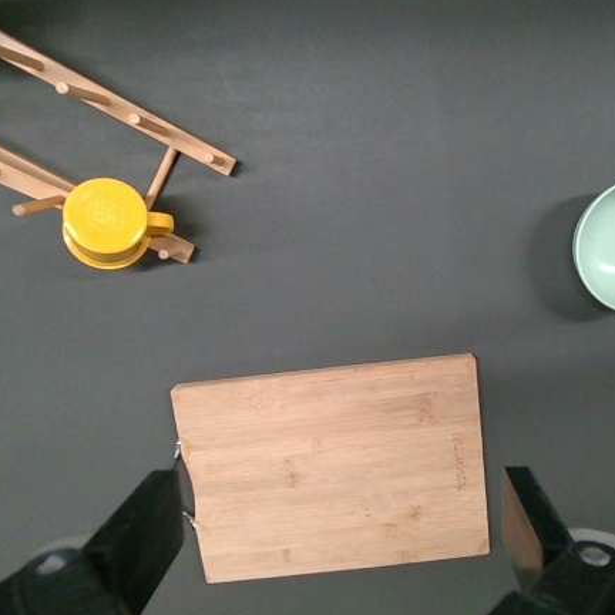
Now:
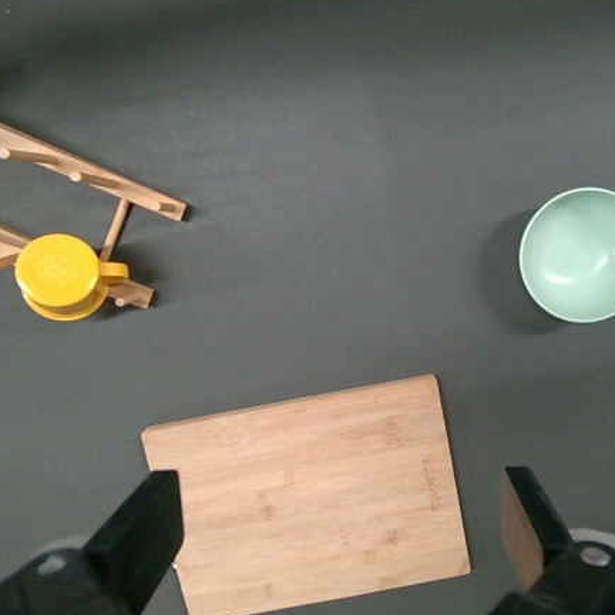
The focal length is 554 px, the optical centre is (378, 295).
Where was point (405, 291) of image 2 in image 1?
[451, 267]
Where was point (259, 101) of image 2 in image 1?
[320, 58]
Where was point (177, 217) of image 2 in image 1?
[226, 171]
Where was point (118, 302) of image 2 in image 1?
[162, 254]
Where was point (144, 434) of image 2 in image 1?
[174, 391]
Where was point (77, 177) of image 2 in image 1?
[136, 120]
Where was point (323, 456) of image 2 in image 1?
[354, 427]
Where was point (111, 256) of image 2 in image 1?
[154, 207]
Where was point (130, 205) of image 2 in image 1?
[177, 155]
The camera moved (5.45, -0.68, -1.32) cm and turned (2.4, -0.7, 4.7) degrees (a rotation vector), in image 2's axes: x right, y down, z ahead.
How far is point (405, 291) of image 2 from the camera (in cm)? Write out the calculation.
Same point in image 1: (451, 267)
Lens distortion: small
Without the rotation = (451, 267) rotated by (-2.4, 0.7, -4.7) degrees = (456, 284)
Disparity in x = 456 - 405 = 51 px
Pixels from centre = 456 - 378 = 78 px
Depth = (focal length · move right - pixels from centre · move ahead) / disparity = (554 · 5.45 - 78 · (-1.32)) / 51 = (3019.3 - (-102.96)) / 51 = 3122.26 / 51 = 61.2 cm
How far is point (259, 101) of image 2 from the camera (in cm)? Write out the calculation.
Same point in image 1: (320, 58)
Lens distortion: small
Without the rotation = (320, 58) rotated by (-2.4, 0.7, -4.7) degrees = (310, 90)
Disparity in x = 310 - 259 = 51 px
Pixels from centre = 310 - 378 = -68 px
Depth = (focal length · move right - pixels from centre · move ahead) / disparity = (554 · 5.45 - (-68) · (-1.32)) / 51 = (3019.3 - 89.76) / 51 = 2929.54 / 51 = 57.4 cm
